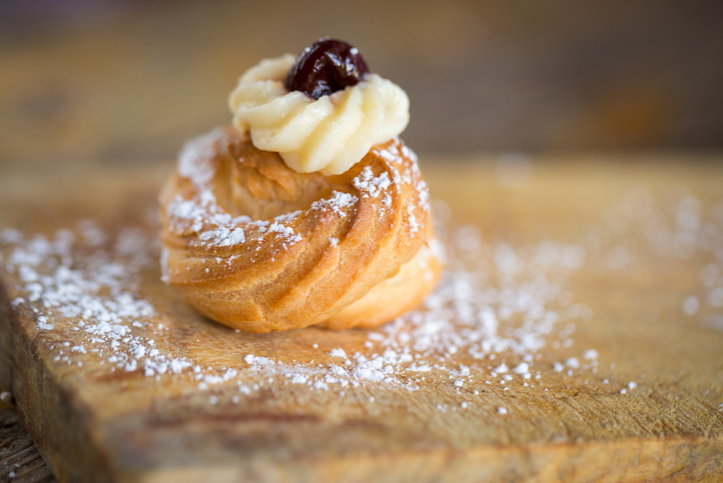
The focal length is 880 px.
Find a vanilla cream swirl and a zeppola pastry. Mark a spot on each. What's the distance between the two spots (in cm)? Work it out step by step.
Vanilla cream swirl: at (317, 120), depth ≈ 21.5 cm
Zeppola pastry: at (302, 201), depth ≈ 22.2 cm
Offset in the image plane ≈ 2.0 cm
Depth offset = 22.2 - 21.5 = 0.7 cm
Total distance = sqrt(offset in the image plane^2 + depth offset^2) = sqrt(2.0^2 + 0.7^2) = 2.1 cm
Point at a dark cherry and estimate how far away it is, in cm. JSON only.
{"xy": [326, 68], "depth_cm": 22.1}
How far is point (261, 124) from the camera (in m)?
0.219
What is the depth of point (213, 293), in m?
0.211
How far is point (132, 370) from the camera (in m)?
0.189
